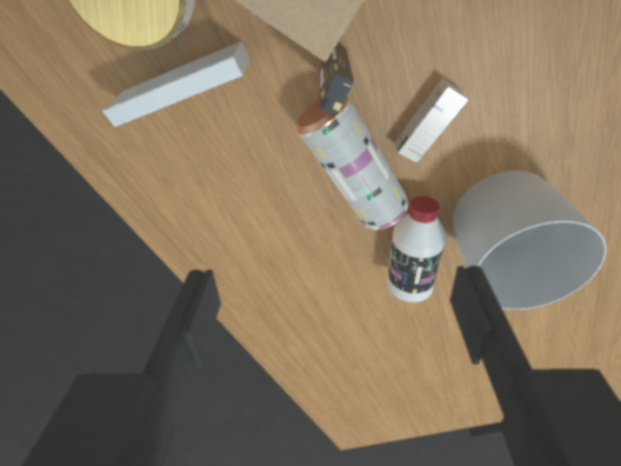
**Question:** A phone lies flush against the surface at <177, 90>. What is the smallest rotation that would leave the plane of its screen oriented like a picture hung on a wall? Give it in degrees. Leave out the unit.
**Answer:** 90

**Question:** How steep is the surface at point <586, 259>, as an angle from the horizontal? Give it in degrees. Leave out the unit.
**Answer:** 89

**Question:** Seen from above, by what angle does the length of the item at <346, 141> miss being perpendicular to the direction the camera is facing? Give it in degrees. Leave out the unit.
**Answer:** 57

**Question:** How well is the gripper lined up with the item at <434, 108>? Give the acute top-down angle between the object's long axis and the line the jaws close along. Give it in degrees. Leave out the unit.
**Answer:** 59

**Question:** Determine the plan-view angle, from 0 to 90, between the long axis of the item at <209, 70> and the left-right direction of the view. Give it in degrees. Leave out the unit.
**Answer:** 22

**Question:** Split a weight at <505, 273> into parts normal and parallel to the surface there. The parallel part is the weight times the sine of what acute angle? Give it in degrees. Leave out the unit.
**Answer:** 86

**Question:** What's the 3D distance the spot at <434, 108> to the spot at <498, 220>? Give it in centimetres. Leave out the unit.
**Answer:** 12.0

